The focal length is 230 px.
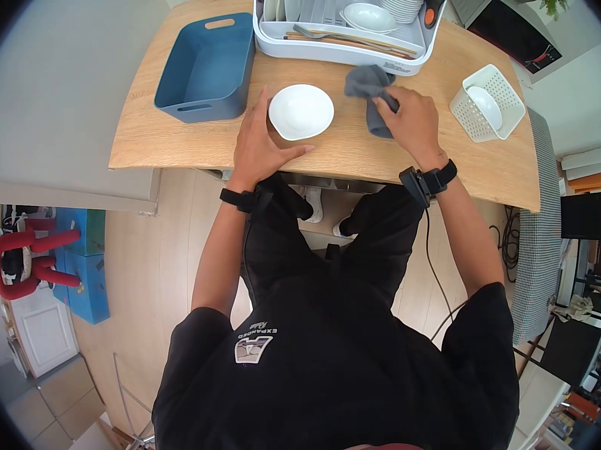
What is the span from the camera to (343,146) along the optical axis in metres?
0.406

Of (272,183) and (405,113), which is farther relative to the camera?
(272,183)

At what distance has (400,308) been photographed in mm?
1095

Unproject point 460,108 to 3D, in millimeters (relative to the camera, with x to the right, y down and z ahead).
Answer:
(347, -257, 369)

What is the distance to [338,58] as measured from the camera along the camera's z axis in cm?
37.8

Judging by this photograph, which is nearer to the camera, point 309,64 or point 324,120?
point 324,120

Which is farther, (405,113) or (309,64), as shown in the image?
(309,64)

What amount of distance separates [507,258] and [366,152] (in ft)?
4.988

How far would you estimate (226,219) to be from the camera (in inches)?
14.35

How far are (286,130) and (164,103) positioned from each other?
0.244m

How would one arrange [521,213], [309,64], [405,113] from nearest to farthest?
[405,113] < [309,64] < [521,213]

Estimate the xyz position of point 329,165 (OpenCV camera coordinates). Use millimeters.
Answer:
(53, -109, 414)

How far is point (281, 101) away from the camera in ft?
1.208

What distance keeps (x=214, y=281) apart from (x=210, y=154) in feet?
0.793

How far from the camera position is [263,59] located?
0.410m

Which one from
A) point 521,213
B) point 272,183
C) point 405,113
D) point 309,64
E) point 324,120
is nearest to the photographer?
point 405,113

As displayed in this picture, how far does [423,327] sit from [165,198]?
1656 mm

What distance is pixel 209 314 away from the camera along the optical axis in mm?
349

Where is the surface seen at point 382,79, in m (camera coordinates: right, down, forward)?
(0.159, -0.286, 0.367)

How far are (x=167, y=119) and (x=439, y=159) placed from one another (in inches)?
20.94

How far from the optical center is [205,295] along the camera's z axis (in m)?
0.353

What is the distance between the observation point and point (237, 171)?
371mm

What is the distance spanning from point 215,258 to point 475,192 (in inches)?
21.65
